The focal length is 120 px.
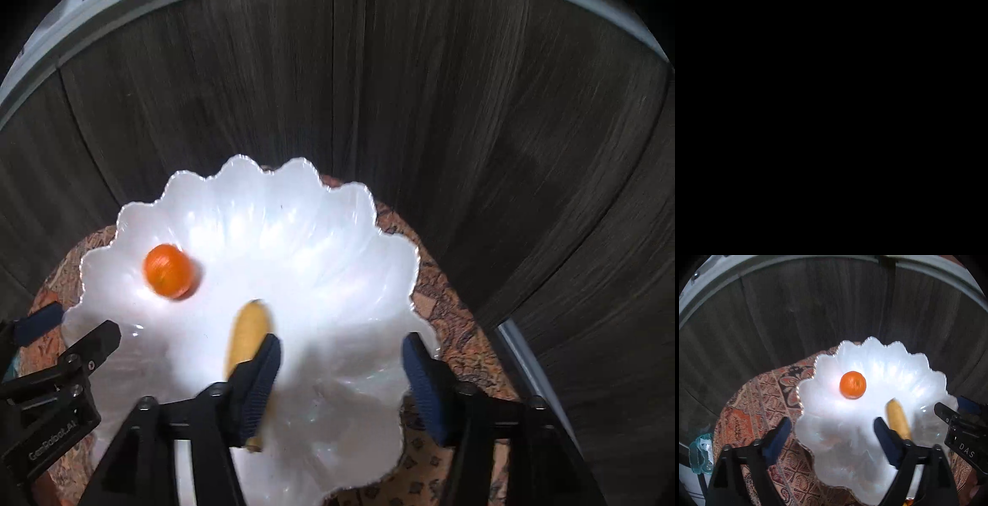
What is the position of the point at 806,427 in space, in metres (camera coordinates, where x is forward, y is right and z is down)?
(0.145, -0.033, 0.053)

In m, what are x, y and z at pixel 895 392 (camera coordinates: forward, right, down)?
(0.216, 0.126, 0.012)

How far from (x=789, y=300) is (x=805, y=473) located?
36.8 cm

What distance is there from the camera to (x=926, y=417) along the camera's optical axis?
171 mm

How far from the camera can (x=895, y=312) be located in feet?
1.05

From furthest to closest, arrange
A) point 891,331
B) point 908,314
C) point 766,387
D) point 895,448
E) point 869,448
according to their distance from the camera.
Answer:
point 891,331
point 908,314
point 766,387
point 869,448
point 895,448

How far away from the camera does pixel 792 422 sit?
201 mm

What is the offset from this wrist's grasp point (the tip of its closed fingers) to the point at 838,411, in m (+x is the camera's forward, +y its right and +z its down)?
(0.071, 0.011, 0.009)

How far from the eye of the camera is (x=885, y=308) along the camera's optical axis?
0.35 metres

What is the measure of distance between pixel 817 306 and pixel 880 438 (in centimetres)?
33.2

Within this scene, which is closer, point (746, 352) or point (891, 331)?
point (746, 352)

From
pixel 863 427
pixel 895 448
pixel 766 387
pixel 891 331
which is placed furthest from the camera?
pixel 891 331

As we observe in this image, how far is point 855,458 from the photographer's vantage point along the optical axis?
149 mm

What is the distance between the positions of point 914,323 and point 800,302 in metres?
0.34

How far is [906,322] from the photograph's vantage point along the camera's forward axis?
30.2 cm

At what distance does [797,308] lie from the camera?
0.837ft

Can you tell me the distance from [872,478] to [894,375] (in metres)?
0.20

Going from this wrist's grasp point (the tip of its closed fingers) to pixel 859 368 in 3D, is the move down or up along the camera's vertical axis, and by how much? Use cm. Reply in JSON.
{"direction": "up", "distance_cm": 6.8}

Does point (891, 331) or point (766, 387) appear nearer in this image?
point (766, 387)

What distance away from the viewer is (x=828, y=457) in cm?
13.2

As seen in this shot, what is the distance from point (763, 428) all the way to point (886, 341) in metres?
0.51

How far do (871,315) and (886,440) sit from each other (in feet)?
1.43

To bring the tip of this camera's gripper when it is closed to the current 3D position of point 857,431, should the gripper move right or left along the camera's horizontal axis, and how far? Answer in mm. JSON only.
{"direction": "right", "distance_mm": 40}

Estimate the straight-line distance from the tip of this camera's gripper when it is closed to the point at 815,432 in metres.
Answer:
0.04

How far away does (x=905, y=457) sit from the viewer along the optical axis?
54 mm

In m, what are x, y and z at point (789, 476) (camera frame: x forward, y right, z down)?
(0.144, -0.070, 0.147)

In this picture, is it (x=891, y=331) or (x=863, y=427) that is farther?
(x=891, y=331)
